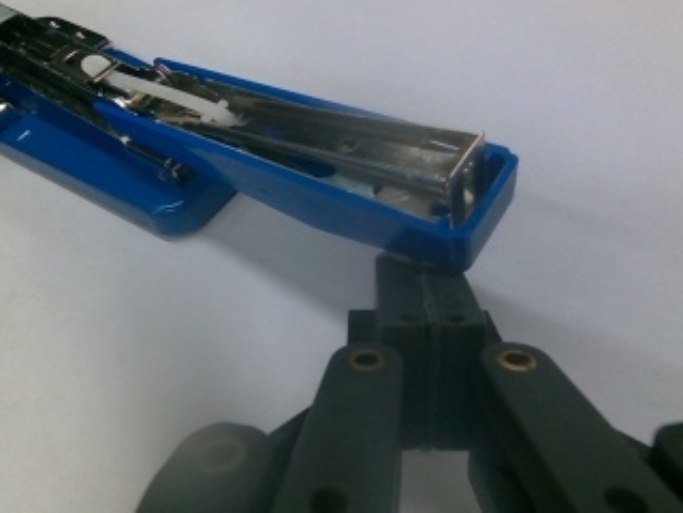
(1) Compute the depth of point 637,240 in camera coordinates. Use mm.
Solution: About 122 mm from the camera.
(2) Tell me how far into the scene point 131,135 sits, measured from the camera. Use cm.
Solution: The depth is 13.6 cm.
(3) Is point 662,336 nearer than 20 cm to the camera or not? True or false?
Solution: True.
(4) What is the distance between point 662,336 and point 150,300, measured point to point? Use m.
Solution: Best guess: 0.133 m.
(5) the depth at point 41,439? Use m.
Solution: That's 0.115 m.
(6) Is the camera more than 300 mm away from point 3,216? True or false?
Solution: False.
